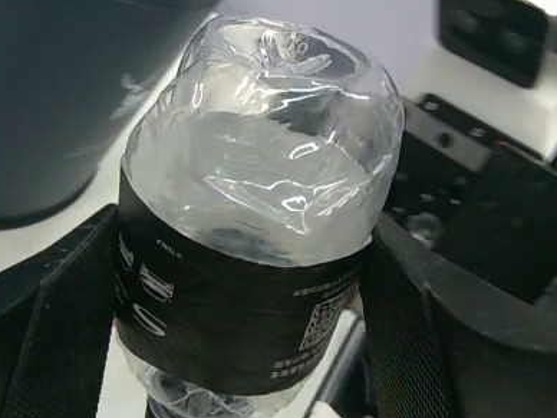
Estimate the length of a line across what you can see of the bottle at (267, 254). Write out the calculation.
True size ≈ 5.5 cm
Endpoints: (119, 201), (353, 286)
Size in the image = √((353 − 119)² + (286 − 201)²) = 249 px
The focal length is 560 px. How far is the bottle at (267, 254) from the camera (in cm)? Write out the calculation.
Depth = focal length × true size / size in the image = 560 × 5.5 / 249 = 12.4 cm
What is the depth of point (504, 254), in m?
0.189
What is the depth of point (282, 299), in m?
0.115
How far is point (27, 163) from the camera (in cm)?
37.4
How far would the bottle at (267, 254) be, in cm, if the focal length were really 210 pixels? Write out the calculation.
Depth = focal length × true size / size in the image = 210 × 5.5 / 249 = 4.6 cm
